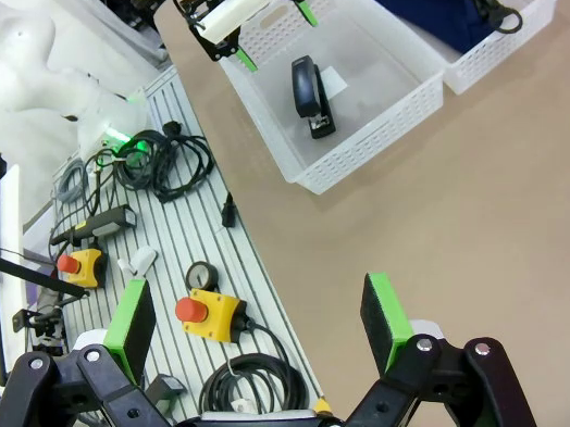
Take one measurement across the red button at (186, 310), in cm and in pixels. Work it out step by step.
Real span ~ 4.8 cm
Endpoints: (175, 310), (207, 310)
Span in pixels = 207 - 175 = 32 px
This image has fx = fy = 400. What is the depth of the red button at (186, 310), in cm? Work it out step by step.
Distance = focal length * real span / span in pixels = 400 * 4.8 / 32 = 60.0 cm
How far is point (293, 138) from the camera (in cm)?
53.7
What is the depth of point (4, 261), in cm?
57.4
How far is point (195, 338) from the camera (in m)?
0.649
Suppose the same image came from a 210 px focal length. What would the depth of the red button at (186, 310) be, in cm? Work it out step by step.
Distance = focal length * real span / span in pixels = 210 * 4.8 / 32 = 31.5 cm
